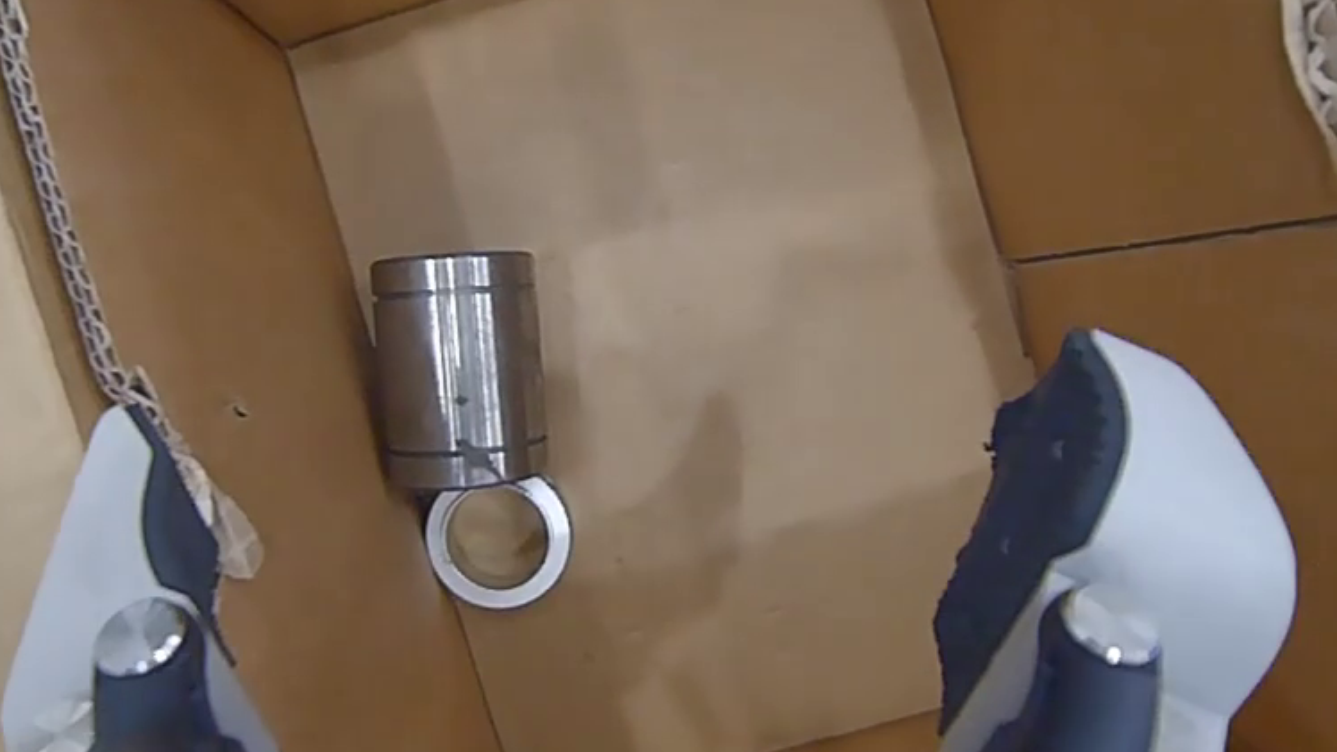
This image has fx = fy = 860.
With the gripper opened to 0.02 m, will the shiny metal cylinder fit between the fingers? no
What's the span of the shiny metal cylinder along its longest direction? 0.069 m
